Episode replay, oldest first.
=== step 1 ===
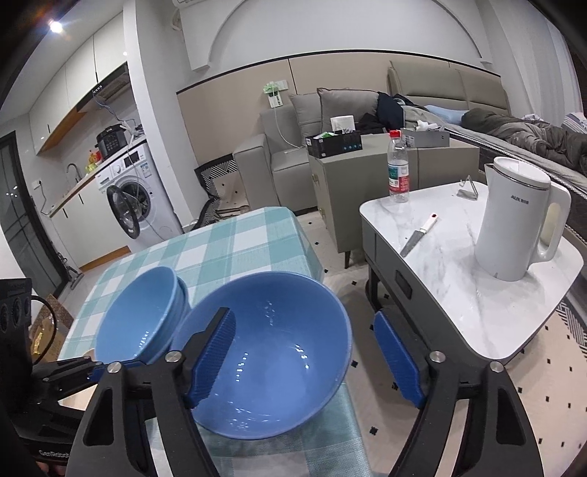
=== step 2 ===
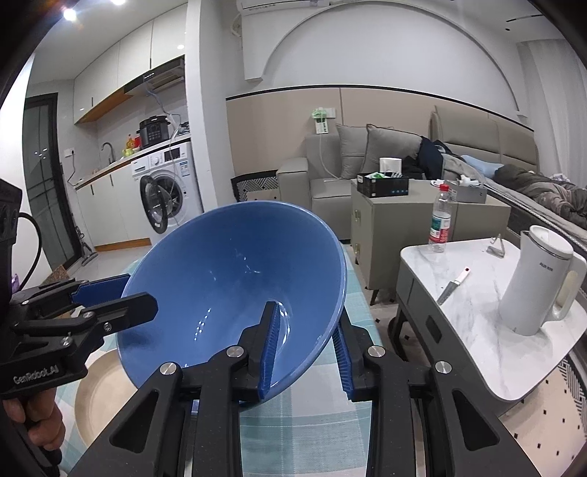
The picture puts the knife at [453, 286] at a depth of 0.50 m.
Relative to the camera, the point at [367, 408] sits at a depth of 0.21 m.
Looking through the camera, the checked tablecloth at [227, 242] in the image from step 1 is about 0.49 m away.
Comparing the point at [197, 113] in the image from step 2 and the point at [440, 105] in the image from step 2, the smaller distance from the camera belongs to the point at [197, 113] in the image from step 2.
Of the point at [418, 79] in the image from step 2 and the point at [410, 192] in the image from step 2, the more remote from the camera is the point at [418, 79] in the image from step 2.
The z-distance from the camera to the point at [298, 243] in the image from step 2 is 0.17 m.
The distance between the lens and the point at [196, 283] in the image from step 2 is 0.19 m.
